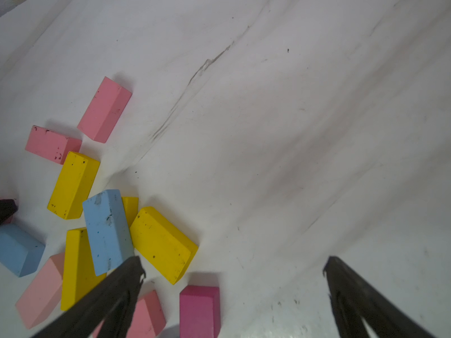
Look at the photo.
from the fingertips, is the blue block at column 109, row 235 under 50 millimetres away No.
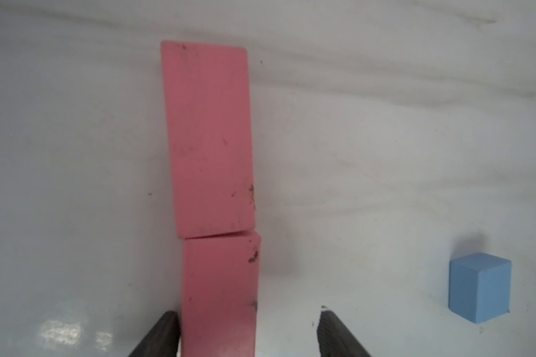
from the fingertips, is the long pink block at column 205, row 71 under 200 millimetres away Yes.
